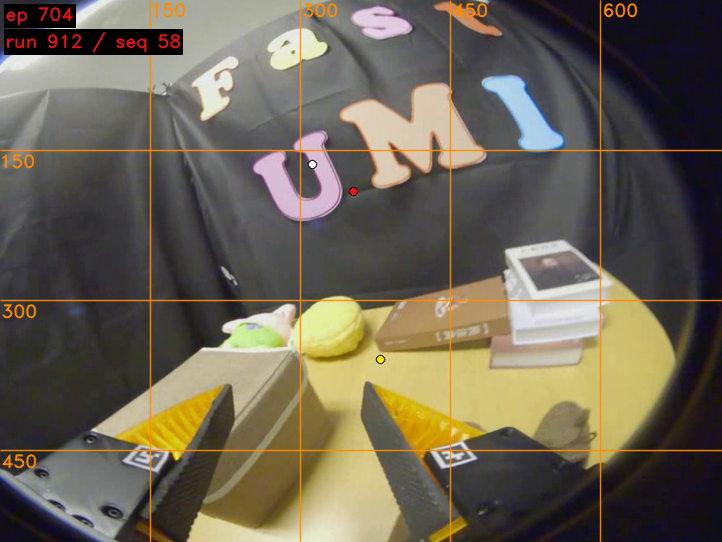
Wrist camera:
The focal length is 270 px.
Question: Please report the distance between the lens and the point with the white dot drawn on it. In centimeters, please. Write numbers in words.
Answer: Eighty centimetres

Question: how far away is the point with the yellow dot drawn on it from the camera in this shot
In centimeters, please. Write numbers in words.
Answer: Fifty centimetres

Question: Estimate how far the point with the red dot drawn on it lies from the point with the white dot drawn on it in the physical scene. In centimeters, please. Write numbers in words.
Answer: Seventeen centimetres

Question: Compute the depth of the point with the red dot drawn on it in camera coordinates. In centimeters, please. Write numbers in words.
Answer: Eighty centimetres

